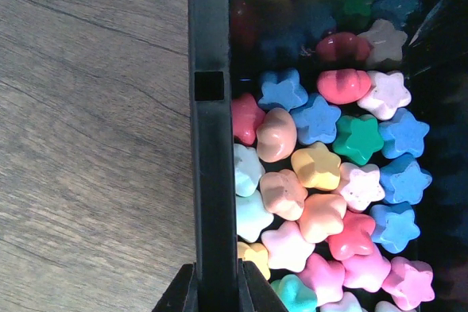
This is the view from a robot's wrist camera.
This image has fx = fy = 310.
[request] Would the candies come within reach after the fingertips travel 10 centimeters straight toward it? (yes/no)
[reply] yes
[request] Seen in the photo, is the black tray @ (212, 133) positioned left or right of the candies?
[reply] left
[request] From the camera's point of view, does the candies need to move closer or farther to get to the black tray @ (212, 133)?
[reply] closer
